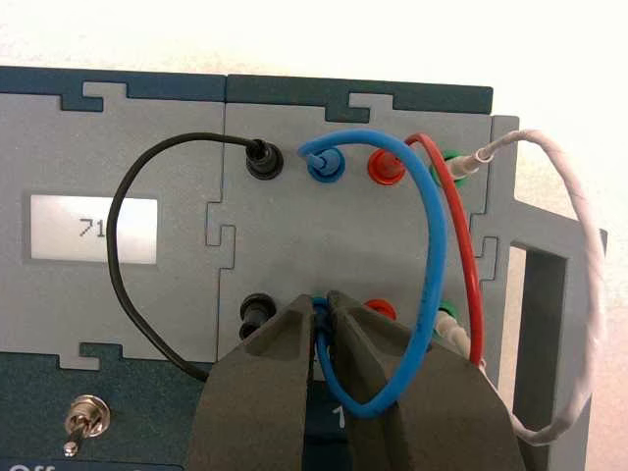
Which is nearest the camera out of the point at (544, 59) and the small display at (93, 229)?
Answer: the small display at (93, 229)
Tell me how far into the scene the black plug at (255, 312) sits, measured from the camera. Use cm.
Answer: roughly 15.6 cm
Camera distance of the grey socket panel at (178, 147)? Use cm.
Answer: roughly 15.3 cm
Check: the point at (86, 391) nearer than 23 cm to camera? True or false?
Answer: true
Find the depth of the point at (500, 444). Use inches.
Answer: roughly 2.8 in
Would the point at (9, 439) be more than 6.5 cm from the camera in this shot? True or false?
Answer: true
